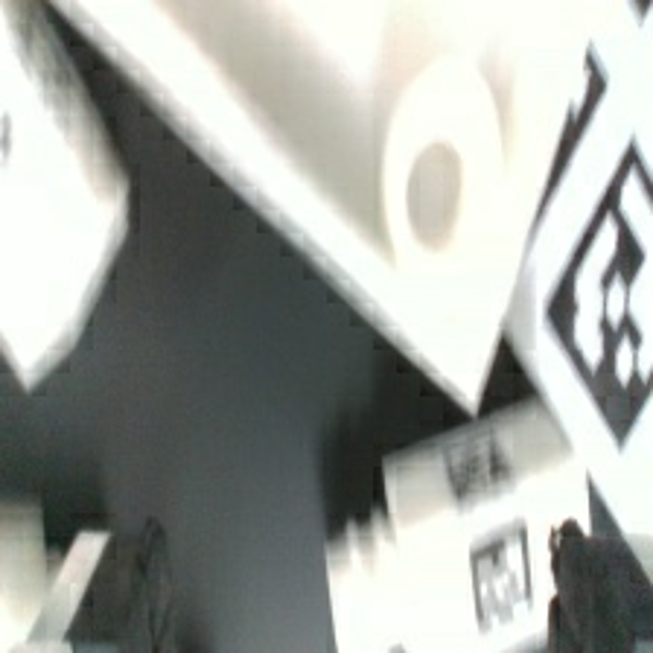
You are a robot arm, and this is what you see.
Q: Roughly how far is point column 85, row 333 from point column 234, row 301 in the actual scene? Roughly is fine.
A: About 54 mm.
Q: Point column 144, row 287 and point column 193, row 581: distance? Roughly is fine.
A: About 68 mm.
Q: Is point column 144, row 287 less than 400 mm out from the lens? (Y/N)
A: Y.
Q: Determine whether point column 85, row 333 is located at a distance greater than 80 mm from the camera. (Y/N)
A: Y.
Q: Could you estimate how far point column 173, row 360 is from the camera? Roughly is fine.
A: About 173 mm.
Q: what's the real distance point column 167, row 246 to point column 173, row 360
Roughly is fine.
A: About 24 mm.
